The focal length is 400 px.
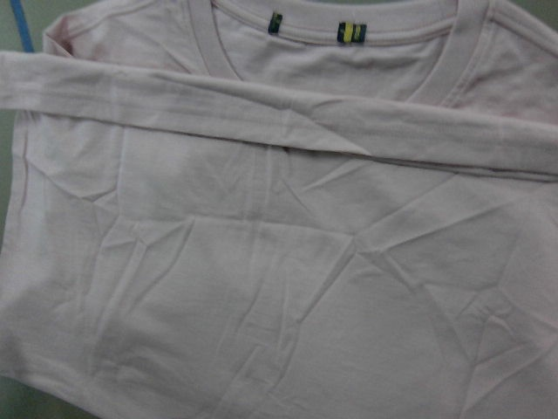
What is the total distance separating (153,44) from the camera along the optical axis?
0.271 m

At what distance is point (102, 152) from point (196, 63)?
0.092 m

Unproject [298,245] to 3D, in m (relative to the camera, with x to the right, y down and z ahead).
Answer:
(0.012, 0.024, 0.258)

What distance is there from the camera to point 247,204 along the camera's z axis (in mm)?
260

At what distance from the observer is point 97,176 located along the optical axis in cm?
28.5

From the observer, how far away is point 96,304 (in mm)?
297

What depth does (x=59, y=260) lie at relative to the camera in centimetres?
30.2

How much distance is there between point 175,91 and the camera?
0.841 feet

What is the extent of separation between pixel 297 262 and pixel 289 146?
74 millimetres

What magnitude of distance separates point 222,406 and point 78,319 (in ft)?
0.413

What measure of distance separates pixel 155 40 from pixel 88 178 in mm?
107

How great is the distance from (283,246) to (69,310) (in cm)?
17.6

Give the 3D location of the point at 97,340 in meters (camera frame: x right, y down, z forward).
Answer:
(-0.136, 0.099, 0.299)

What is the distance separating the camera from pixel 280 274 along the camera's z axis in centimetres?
26.1

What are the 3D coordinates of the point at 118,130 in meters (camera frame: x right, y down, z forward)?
(-0.111, -0.053, 0.277)

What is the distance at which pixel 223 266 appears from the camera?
0.268 m

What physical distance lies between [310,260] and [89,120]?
181mm

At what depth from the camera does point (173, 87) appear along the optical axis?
255 mm
